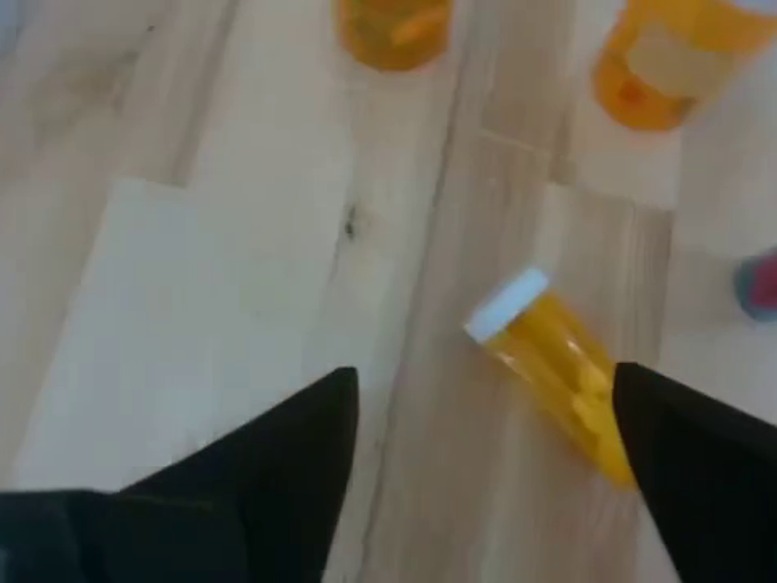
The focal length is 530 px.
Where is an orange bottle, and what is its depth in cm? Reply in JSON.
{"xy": [392, 31], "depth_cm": 15.7}
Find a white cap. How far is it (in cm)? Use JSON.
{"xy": [504, 306], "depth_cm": 15.2}
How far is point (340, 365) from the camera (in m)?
0.153
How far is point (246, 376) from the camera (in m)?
0.150
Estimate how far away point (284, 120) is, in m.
0.167
